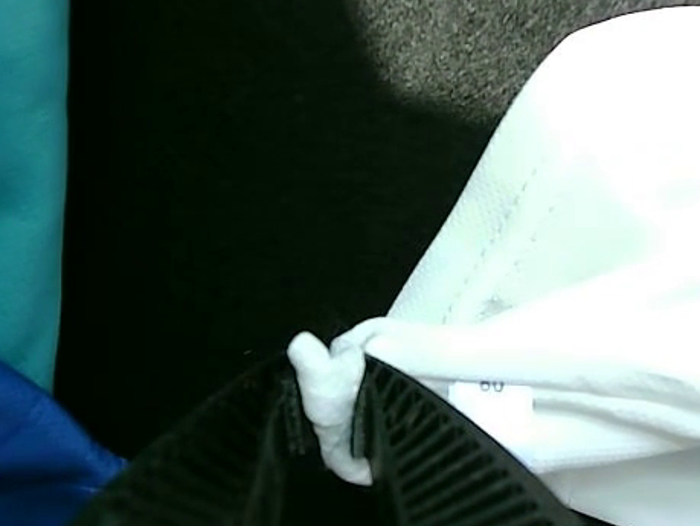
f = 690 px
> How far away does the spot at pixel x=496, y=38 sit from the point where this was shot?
5.8 in
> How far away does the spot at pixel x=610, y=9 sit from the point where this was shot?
5.7 in
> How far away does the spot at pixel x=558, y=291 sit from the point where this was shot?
5.2 in
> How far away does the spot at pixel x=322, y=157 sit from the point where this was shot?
6.2 in
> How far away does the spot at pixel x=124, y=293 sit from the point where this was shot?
6.7 in
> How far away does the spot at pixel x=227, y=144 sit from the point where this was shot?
6.3 in
